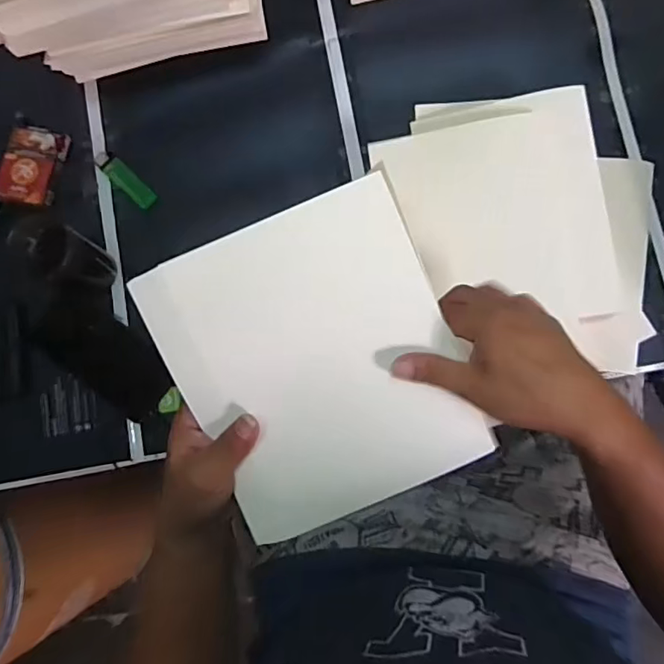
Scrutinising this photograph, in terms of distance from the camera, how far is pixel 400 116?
56.3 centimetres

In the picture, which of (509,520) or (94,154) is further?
(94,154)

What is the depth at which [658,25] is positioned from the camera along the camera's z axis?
0.550 metres

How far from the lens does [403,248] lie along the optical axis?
364 millimetres

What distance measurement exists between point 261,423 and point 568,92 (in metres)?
0.408

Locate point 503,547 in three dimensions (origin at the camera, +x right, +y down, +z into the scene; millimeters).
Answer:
(173, 217, 521)

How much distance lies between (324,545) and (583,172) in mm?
444

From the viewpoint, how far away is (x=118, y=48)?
50.5 cm

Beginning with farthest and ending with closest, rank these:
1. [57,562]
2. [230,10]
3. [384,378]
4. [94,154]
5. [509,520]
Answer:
[57,562] > [94,154] > [509,520] > [230,10] > [384,378]

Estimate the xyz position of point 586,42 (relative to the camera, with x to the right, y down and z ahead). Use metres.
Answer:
(0.270, -0.306, 0.548)

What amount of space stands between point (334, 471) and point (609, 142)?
44.6cm

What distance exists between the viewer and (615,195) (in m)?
0.526

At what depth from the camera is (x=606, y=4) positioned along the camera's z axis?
1.809 feet

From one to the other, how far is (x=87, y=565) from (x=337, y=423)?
0.866 meters

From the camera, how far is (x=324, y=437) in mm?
378

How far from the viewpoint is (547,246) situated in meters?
0.488

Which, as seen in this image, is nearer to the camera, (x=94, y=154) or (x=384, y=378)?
(x=384, y=378)

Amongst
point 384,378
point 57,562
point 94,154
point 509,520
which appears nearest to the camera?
point 384,378

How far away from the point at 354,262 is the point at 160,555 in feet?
0.886

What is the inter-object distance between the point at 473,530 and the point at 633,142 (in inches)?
17.05

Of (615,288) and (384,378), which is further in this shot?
(615,288)

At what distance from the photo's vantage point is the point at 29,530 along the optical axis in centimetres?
86.8

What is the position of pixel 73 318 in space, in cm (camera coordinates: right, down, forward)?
(-28.3, -1.4, 56.6)
